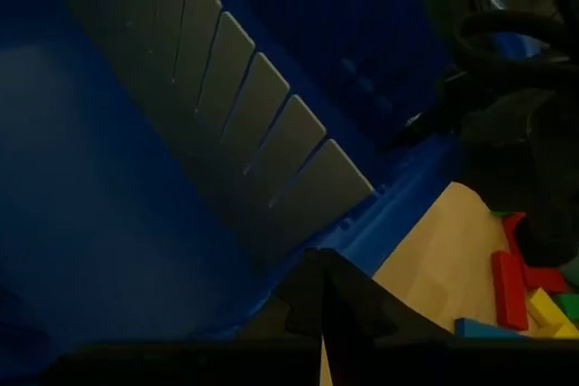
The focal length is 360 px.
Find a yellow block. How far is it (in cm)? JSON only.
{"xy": [546, 313], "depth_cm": 41.1}
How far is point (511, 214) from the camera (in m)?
0.479
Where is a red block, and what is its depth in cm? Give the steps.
Position in the image: (507, 266)
Edges: (506, 253), (513, 328)
Size in pixels = √((513 - 506)² + (328 - 253)²) = 75 px
Real size ≈ 9.0 cm
Distance from the camera = focal length × real size / size in pixels = 360 × 9.0 / 75 = 43.2 cm
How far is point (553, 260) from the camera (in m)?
0.216
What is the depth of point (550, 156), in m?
0.150
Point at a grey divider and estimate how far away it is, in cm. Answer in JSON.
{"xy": [227, 73], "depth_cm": 22.0}
